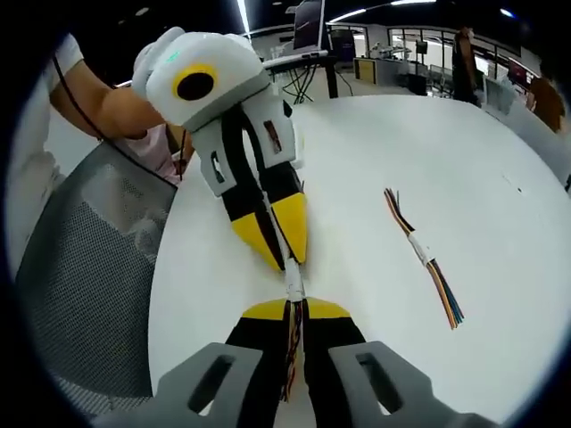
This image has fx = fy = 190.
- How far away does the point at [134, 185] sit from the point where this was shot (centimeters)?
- Roughly 20.5 cm.
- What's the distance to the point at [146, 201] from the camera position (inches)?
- Roughly 8.8 in.
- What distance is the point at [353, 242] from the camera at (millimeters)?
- Roughly 163 mm.
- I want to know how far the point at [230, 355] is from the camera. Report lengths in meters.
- Roughly 0.050 m.
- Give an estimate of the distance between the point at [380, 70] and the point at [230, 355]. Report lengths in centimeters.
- Roughly 500.4 cm.
